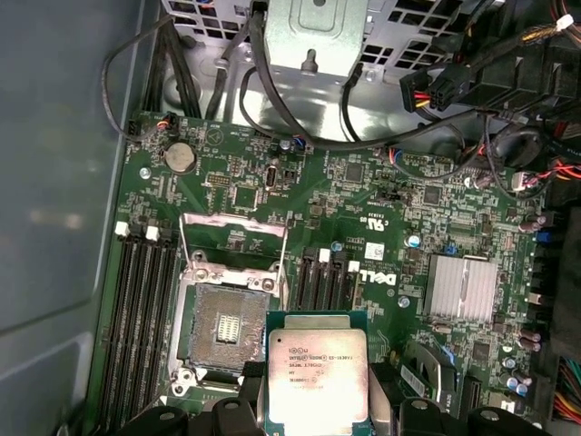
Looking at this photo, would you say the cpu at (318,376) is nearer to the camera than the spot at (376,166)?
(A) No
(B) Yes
(B) Yes
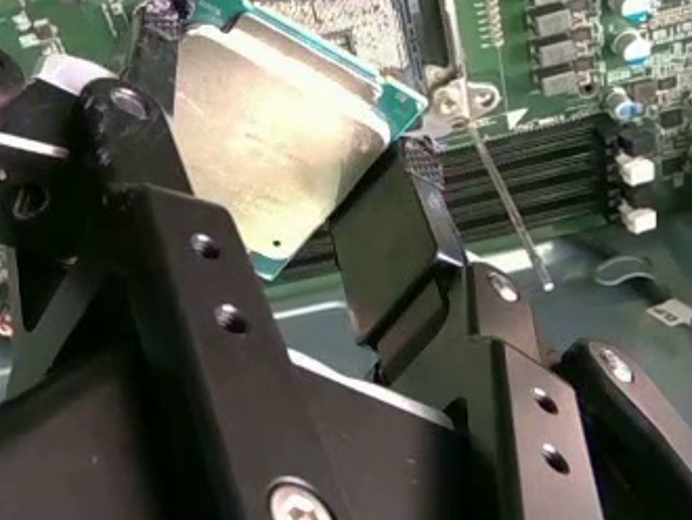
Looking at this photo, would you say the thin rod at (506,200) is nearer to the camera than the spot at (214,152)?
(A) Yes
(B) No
(B) No
